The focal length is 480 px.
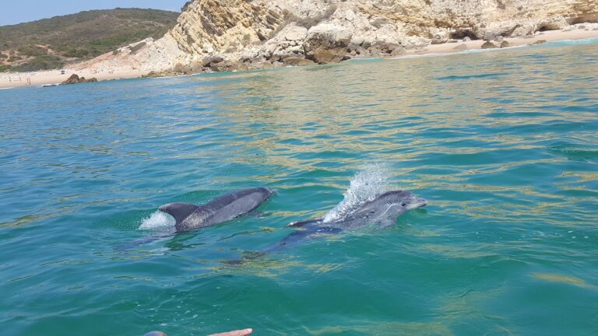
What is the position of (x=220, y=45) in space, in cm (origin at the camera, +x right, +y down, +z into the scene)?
(-931, -1459, 5662)

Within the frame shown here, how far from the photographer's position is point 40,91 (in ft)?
162

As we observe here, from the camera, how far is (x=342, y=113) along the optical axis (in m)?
16.3

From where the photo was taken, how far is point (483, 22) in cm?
4562

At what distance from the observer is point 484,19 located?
46281 millimetres

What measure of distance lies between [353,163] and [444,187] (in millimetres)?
2391

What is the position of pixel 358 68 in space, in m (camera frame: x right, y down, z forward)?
(4.35, -7.31, 34.78)

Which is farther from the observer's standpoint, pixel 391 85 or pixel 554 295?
pixel 391 85

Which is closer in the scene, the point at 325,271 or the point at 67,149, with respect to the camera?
the point at 325,271

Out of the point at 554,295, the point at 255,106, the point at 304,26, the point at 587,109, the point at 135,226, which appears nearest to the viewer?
the point at 554,295

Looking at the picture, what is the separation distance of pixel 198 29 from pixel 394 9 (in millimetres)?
23765

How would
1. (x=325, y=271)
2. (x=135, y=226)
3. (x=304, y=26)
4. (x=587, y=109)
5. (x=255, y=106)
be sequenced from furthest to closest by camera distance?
1. (x=304, y=26)
2. (x=255, y=106)
3. (x=587, y=109)
4. (x=135, y=226)
5. (x=325, y=271)

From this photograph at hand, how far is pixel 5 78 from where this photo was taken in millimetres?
72125

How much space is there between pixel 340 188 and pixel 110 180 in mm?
5389

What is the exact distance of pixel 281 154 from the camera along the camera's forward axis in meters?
11.5

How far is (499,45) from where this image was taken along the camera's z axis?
38219mm

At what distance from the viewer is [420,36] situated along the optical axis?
48406 millimetres

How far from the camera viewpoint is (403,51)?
141 ft

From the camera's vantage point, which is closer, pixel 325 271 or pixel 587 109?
pixel 325 271

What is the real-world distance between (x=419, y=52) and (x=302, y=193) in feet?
120

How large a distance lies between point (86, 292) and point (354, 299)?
296 centimetres

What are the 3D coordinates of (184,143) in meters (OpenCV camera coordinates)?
(-3.36, -0.72, 14.02)

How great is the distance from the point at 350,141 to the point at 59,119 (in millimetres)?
17928
